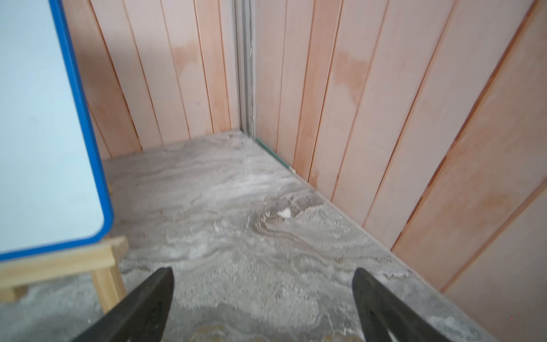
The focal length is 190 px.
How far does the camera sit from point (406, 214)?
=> About 24.8 cm.
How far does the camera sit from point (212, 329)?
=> About 18.3 cm.
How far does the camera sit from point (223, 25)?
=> About 45.2 cm.
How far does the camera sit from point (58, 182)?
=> About 14.6 cm.
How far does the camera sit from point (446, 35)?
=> About 18.6 cm.
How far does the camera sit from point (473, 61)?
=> About 17.4 cm.
